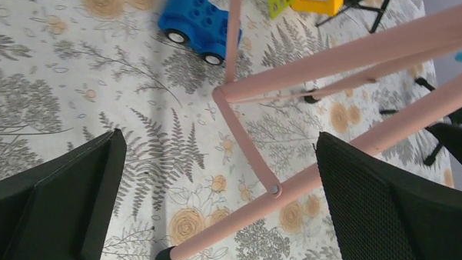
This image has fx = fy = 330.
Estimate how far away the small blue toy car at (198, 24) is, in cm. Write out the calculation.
Physical size ≈ 4.9 cm
Endpoints: (186, 44), (211, 4)
Size in pixels = √((211 - 186)² + (44 - 4)²) = 47 px
Depth = focal length × physical size / size in pixels = 330 × 4.9 / 47 = 34.4 cm
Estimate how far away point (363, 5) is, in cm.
54.8
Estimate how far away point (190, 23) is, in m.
0.33
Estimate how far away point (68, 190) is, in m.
0.10
